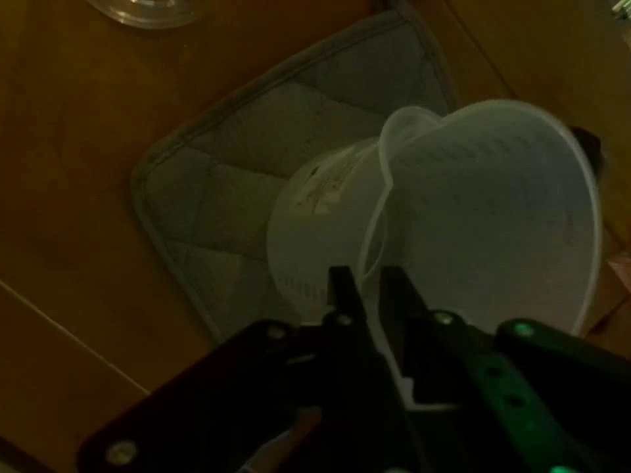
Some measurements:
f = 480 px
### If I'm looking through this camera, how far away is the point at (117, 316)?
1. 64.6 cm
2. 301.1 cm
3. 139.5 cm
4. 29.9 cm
4

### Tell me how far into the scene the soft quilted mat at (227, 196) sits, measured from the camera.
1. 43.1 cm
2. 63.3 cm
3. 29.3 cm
3

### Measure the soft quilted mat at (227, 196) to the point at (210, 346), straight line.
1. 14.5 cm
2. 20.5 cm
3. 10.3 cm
3

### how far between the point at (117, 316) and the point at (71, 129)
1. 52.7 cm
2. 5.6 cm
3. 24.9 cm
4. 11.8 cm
4

